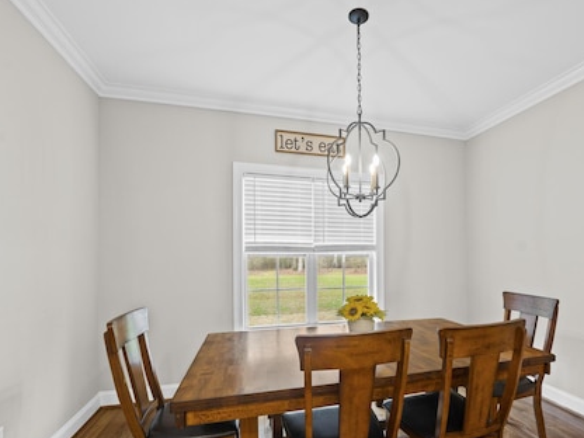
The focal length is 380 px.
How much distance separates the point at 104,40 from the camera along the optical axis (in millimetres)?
2912

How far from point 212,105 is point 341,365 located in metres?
2.97

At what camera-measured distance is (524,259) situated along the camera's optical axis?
330 centimetres

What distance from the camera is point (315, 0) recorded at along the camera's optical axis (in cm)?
231

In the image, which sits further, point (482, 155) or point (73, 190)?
point (482, 155)

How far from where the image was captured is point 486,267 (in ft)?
12.5

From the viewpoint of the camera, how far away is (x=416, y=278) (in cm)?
400

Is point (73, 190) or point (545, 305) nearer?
point (545, 305)

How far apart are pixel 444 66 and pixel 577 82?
1.11 m

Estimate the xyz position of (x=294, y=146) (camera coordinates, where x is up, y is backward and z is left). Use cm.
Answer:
(70, -385, -5)

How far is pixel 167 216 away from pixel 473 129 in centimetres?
335

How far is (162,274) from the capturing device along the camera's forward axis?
352 cm

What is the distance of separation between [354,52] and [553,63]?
1579 millimetres

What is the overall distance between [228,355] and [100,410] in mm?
1877

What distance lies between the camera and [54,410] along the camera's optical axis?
264 cm

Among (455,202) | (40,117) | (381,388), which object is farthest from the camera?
(455,202)

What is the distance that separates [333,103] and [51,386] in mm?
3116

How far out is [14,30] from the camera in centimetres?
242

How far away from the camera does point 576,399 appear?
2644 mm

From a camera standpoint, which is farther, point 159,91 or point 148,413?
point 159,91

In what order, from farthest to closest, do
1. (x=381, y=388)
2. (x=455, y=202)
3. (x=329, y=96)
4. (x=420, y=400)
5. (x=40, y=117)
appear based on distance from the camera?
(x=455, y=202) → (x=329, y=96) → (x=40, y=117) → (x=420, y=400) → (x=381, y=388)

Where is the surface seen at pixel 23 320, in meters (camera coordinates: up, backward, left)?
(-0.59, -2.34, 1.49)

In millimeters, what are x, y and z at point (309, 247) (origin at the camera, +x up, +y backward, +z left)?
(-303, -3842, -204)
